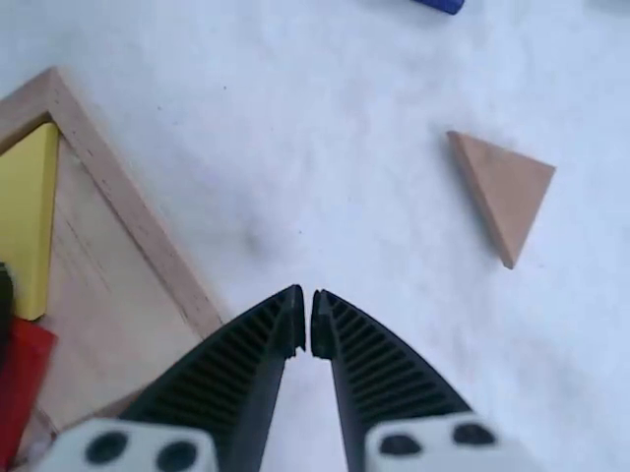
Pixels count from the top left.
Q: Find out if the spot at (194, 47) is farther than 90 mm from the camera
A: Yes
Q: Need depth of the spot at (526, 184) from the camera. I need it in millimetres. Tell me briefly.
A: Depth: 147 mm.
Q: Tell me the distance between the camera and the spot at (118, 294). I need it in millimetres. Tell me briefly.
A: I'd say 174 mm.
